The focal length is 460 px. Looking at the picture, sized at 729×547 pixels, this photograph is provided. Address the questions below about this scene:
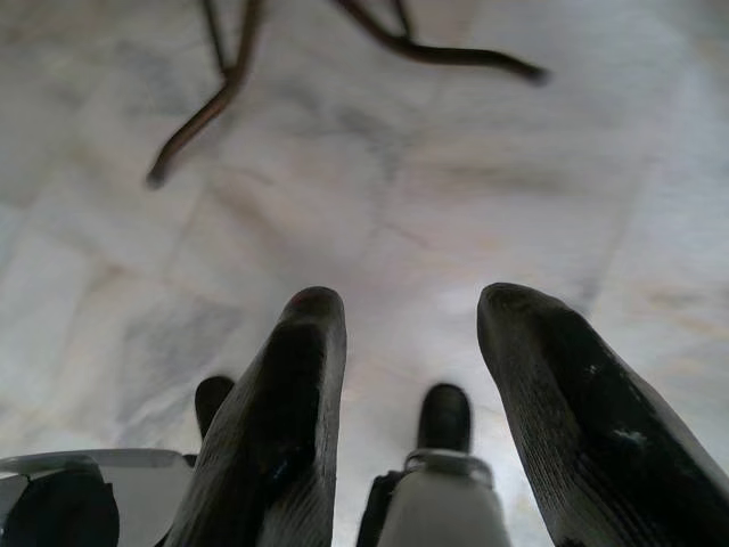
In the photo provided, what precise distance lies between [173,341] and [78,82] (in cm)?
53.8

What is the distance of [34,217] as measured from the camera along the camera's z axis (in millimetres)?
818

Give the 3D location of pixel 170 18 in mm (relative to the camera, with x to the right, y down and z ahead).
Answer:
(-362, -465, 843)

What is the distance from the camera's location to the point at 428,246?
67.2 centimetres

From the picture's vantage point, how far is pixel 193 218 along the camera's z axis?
2.506ft

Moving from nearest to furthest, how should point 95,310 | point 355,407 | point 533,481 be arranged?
point 533,481
point 355,407
point 95,310

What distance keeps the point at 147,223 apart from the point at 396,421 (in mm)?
526

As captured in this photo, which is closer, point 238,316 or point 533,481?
point 533,481

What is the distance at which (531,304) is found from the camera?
8.4 cm

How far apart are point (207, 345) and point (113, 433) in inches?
7.44

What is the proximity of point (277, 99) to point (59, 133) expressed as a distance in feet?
1.352

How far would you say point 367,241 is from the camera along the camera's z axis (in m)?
0.689

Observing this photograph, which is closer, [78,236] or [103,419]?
[103,419]

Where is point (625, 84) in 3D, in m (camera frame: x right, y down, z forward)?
(0.441, -0.313, 0.771)

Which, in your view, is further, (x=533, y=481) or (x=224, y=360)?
(x=224, y=360)

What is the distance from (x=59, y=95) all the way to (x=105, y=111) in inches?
3.96

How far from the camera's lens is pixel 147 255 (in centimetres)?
75.7

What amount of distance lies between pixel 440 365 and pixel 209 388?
33.2 cm

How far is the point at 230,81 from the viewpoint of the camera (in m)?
0.572

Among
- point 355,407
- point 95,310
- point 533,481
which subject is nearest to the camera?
point 533,481

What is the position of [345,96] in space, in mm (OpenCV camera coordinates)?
(-34, -294, 776)

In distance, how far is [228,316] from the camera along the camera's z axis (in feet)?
2.273

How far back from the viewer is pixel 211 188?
775mm
